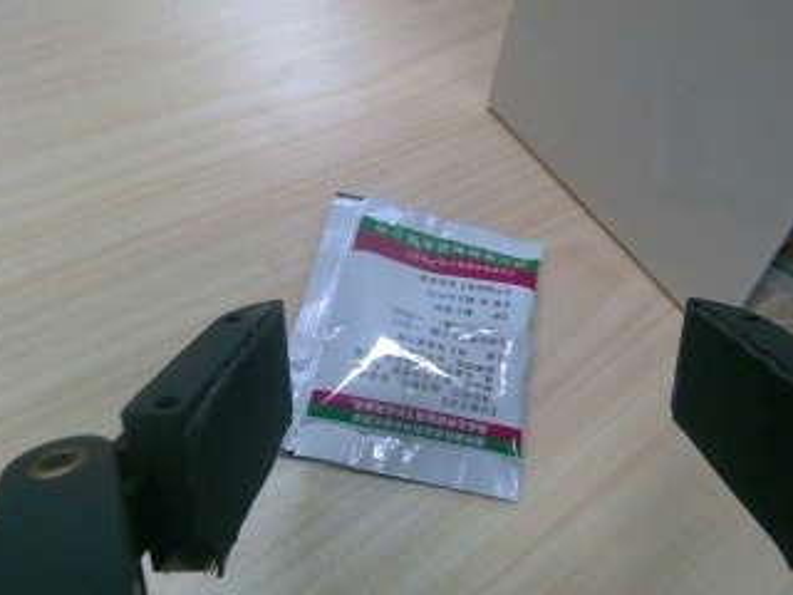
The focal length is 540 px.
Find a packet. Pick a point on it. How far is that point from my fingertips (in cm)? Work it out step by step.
Where the fingertips would meet: at (477, 328), depth ≈ 11.2 cm
Packet: at (412, 330), depth ≈ 15.8 cm
Ahead = object depth − fingertip depth = 15.8 − 11.2 = 4.6 cm
Right of the fingertips ≈ -1.5 cm
Down from the fingertips ≈ 0.3 cm
Total distance = √(ahead² + right² + down²) = √(4.6² + (-1.5)² + 0.3²) = 4.8 cm
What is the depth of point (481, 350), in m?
0.156
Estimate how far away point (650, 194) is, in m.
0.168
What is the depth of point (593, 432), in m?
0.155
